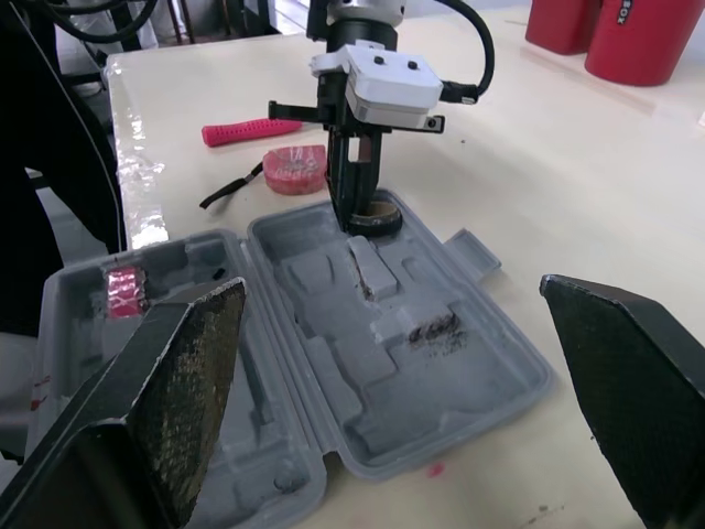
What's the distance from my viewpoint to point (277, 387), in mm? 219 millimetres
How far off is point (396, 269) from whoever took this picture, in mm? 290 millimetres
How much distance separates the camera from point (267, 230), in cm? 31.4 centimetres
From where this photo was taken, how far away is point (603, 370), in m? 0.077 metres
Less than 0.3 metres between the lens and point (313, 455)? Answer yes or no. yes
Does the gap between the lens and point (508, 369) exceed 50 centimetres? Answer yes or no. no
